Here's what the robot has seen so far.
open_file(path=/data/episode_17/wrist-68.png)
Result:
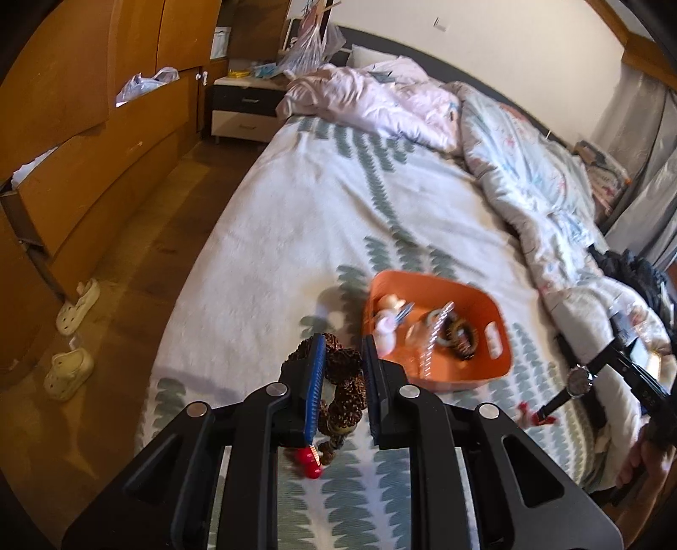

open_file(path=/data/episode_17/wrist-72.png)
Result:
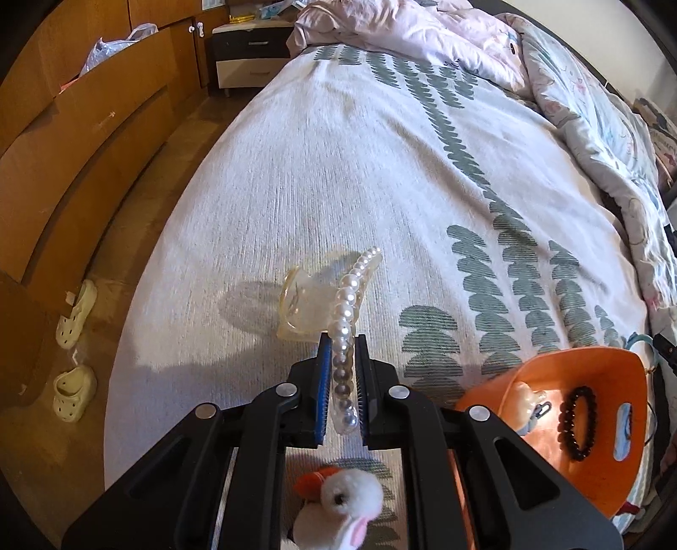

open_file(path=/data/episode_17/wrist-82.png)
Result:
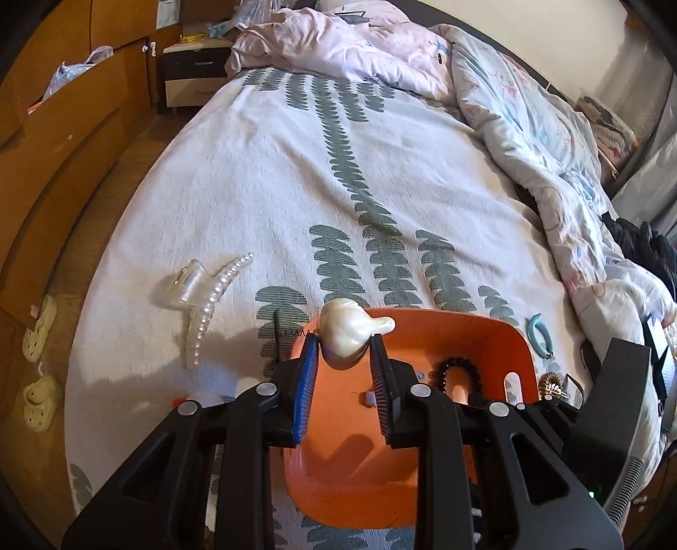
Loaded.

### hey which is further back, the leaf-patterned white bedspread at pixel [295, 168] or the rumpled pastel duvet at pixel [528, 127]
The rumpled pastel duvet

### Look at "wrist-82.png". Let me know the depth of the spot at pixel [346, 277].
Approx. 267 mm

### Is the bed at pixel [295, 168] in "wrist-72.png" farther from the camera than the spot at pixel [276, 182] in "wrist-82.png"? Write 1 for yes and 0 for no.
0

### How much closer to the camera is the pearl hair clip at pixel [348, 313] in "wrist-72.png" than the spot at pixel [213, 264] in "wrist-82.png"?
97 mm

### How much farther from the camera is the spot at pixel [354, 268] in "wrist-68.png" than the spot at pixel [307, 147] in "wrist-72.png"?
170 mm

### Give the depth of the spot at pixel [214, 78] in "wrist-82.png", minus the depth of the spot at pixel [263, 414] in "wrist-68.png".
827 mm

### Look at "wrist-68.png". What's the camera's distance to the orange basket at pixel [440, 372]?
Approx. 324 mm

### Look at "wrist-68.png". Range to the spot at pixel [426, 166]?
Approx. 769 mm

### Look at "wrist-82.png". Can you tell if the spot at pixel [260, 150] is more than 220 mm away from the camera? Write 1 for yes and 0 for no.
1

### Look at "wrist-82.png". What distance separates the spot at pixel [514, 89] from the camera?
Approx. 685 mm

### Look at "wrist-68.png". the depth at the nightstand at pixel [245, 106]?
Approx. 1183 mm

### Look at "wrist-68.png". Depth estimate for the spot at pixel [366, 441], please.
Approx. 245 mm

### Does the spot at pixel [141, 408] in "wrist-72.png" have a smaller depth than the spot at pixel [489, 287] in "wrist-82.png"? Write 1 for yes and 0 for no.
1

